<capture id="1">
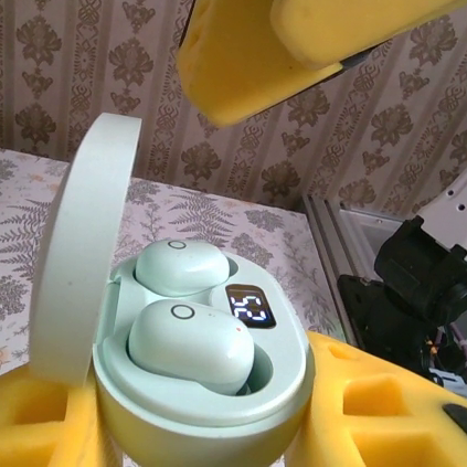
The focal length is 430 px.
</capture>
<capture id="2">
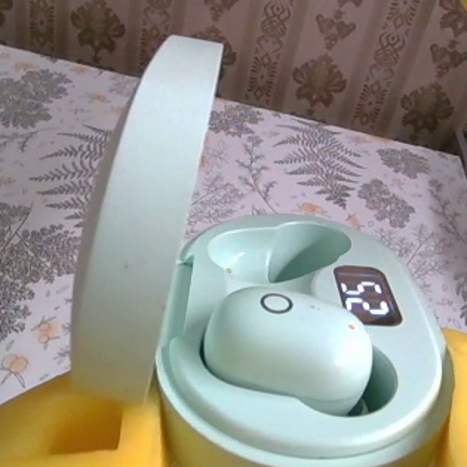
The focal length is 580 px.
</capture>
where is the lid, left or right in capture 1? left
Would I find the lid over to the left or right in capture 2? left
